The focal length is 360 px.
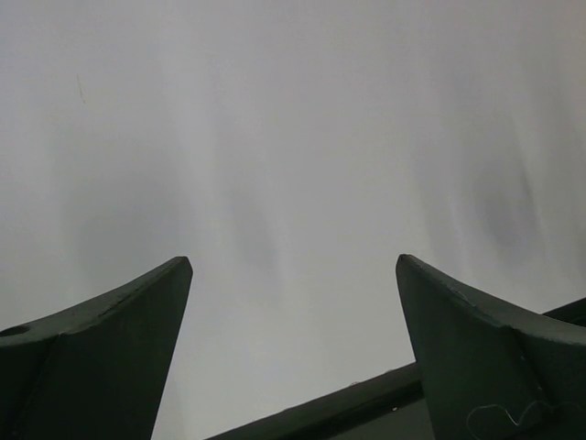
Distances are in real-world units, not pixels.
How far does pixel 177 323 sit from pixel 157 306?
23 millimetres

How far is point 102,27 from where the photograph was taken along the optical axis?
12.15 inches

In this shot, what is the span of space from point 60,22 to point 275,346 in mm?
336

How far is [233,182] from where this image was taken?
328 millimetres

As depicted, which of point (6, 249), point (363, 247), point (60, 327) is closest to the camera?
point (60, 327)

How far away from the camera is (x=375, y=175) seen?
0.370 metres

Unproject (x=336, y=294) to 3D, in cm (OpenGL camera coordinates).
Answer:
(3.9, -7.0, -34.8)

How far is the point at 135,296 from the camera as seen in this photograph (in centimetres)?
10.0

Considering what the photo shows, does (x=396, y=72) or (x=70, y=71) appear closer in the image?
(x=70, y=71)

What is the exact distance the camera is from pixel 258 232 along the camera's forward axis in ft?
1.086

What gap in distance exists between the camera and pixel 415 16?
40.0 centimetres

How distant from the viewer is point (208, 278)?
1.035 feet

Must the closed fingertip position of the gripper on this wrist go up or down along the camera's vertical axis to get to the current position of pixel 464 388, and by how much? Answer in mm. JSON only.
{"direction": "down", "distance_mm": 25}

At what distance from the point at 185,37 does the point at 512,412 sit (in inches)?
14.23

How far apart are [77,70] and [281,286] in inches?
10.12

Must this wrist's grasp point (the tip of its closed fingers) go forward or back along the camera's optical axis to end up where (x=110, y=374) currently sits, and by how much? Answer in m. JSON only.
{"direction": "back", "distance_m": 0.064}

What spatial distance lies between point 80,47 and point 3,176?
125 millimetres

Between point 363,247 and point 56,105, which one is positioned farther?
point 363,247

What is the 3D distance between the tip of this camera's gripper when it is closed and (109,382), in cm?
8.0

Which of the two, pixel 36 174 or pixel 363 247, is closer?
pixel 36 174

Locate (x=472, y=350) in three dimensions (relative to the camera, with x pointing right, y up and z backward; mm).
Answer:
(43, -31, -86)

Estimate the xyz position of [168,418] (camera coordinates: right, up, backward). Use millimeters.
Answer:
(-107, -164, -298)

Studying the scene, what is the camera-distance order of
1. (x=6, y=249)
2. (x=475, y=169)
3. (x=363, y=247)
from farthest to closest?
(x=475, y=169)
(x=363, y=247)
(x=6, y=249)

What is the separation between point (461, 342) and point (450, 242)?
12.76 inches

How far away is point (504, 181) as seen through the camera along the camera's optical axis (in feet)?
1.370

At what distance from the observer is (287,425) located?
0.325 meters

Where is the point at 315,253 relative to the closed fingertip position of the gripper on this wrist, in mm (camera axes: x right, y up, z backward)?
(20, -12, -196)
